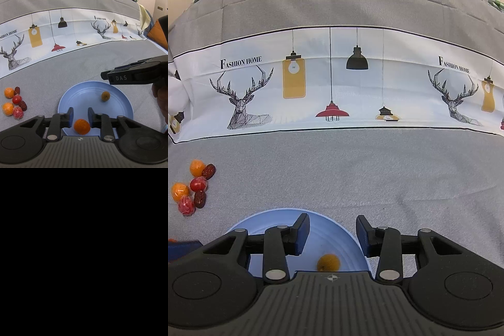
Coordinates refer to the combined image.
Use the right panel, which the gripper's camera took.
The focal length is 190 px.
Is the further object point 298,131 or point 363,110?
point 363,110

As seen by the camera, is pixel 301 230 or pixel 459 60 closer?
pixel 301 230

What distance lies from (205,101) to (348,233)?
0.536m

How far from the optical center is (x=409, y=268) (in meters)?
0.185

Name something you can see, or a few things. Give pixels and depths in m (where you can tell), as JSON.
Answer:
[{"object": "yellow-brown fruit", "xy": [328, 262], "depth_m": 0.201}, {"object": "plate", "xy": [273, 222]}]

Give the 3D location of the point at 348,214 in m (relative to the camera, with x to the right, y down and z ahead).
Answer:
(0.017, 0.066, 0.267)

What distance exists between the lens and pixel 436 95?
479 millimetres

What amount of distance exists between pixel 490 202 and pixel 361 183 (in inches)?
9.68

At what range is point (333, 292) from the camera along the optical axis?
0.049 metres

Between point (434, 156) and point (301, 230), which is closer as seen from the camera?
point (301, 230)

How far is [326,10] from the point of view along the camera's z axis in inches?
14.73

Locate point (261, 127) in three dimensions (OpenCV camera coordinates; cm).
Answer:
(-17.7, -9.7, 43.0)

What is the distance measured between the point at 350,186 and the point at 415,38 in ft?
1.433

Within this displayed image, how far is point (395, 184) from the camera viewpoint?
0.304 m

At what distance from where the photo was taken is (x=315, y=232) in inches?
9.26

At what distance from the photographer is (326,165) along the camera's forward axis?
1.109 ft

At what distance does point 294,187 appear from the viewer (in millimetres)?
303

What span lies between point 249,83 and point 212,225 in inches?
15.41
